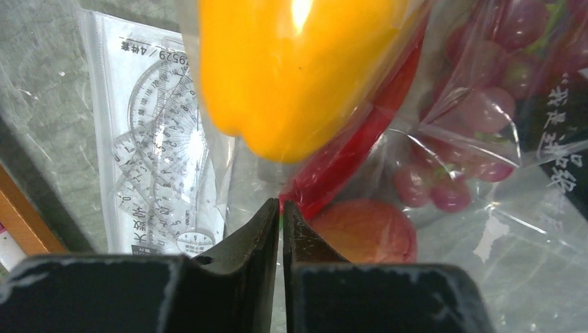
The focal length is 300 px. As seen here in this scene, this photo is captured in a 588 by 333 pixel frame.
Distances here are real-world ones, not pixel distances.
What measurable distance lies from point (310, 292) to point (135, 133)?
0.173 meters

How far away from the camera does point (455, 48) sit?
0.461 feet

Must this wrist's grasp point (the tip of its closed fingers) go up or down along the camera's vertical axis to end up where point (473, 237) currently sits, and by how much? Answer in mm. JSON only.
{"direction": "down", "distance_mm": 28}

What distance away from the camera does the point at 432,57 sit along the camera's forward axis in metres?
0.144

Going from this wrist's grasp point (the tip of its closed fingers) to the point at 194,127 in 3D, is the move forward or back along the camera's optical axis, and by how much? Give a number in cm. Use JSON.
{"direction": "forward", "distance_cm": 1.9}

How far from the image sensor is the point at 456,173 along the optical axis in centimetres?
16.3

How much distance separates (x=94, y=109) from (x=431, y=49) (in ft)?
0.601

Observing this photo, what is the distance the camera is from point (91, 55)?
0.154 meters

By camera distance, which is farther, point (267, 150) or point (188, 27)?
point (188, 27)

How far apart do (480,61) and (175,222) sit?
19.7 centimetres

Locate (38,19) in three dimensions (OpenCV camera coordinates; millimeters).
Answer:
(-127, -74, 148)

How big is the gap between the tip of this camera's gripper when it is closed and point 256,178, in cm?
4.0

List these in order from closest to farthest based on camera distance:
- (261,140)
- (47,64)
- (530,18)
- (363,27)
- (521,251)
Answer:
1. (363,27)
2. (261,140)
3. (530,18)
4. (47,64)
5. (521,251)

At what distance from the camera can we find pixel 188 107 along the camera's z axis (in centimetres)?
16.3

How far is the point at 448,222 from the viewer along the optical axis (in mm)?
190

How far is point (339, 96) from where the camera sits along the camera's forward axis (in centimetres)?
9.2

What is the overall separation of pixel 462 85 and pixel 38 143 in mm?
243

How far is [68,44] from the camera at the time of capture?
0.502 feet

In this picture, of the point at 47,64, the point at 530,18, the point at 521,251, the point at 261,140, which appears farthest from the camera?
the point at 521,251

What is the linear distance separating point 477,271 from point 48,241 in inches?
11.43

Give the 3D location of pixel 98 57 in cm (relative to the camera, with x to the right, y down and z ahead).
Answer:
(-10.2, -5.8, 15.5)

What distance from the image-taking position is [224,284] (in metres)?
0.042

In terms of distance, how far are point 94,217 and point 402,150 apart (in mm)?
210

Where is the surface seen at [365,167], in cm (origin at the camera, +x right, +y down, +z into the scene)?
(4.2, 0.0, 17.5)

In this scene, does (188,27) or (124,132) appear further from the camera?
(124,132)

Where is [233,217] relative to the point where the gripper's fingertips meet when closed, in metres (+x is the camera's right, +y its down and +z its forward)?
(-0.034, 0.015, 0.050)
